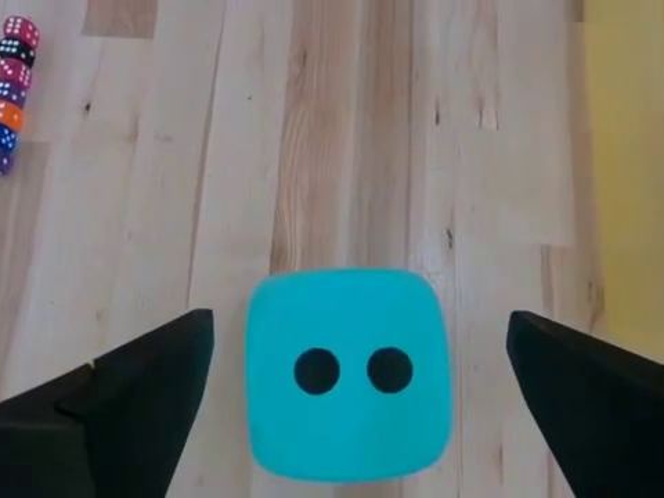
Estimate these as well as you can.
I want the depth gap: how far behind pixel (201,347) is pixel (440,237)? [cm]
16.4 centimeters

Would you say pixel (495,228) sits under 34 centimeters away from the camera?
yes

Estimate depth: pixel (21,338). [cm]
24.4 centimeters

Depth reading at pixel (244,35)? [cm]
28.6 centimeters

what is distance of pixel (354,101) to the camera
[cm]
27.8 centimeters

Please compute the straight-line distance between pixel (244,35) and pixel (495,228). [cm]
19.7 centimeters

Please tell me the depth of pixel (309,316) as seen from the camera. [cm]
17.2 centimeters

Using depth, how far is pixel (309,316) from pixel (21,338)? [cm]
18.0 centimeters

